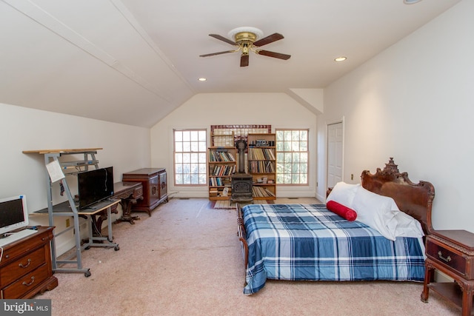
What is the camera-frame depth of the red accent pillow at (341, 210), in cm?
298.7
